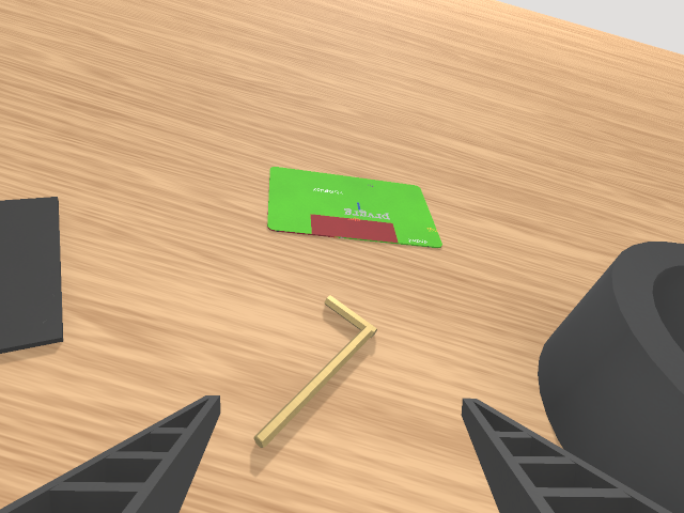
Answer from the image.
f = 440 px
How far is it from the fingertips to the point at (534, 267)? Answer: Around 14.6cm.
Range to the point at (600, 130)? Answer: Around 39.9cm.
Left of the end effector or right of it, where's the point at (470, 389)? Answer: Right.
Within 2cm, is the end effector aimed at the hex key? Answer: Yes.
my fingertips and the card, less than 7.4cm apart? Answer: No.
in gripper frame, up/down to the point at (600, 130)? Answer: Up: 9.8cm.
